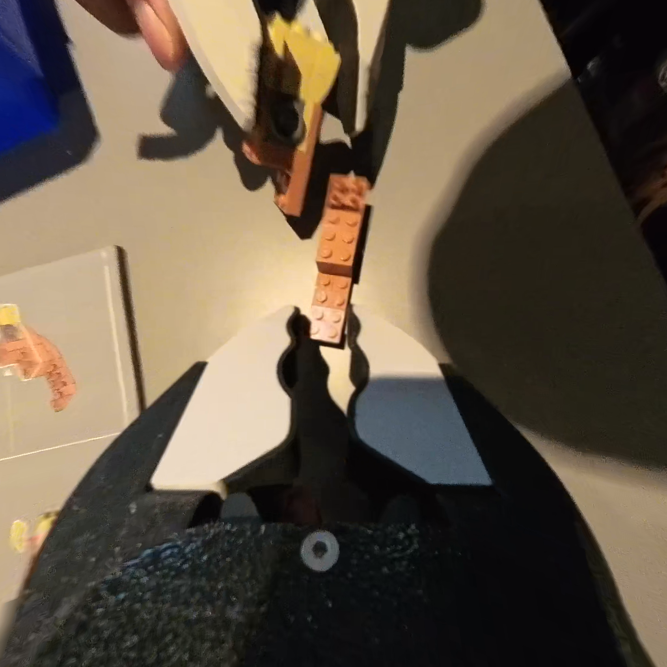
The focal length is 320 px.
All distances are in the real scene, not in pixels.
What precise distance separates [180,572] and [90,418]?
0.14 meters

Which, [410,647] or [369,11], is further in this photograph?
[369,11]

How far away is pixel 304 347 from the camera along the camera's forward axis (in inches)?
5.88

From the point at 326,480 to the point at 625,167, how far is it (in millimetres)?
204

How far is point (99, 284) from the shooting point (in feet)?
0.51

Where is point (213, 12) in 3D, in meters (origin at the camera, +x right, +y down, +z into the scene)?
(-0.034, -0.088, 0.087)

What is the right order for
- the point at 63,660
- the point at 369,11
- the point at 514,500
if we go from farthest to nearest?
the point at 369,11, the point at 514,500, the point at 63,660

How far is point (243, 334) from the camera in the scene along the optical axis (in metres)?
0.10

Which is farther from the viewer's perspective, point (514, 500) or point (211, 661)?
point (514, 500)

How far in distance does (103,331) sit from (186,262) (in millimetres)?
52

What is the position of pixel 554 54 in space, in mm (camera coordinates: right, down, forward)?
(108, -137, 160)

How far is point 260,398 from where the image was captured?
81mm

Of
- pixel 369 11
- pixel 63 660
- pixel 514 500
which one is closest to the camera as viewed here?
pixel 63 660

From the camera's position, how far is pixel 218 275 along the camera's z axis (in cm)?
15.6

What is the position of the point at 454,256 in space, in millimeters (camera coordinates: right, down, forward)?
(56, -36, 151)

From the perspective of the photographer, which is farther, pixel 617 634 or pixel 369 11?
pixel 369 11

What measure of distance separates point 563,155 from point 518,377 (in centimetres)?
10.7

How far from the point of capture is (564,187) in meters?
0.15

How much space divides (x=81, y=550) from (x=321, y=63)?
0.15m

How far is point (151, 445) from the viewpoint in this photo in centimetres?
6.8

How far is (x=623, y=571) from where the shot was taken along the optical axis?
0.13m

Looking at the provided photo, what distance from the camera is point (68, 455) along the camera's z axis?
0.14 meters

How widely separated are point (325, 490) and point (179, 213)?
154 millimetres
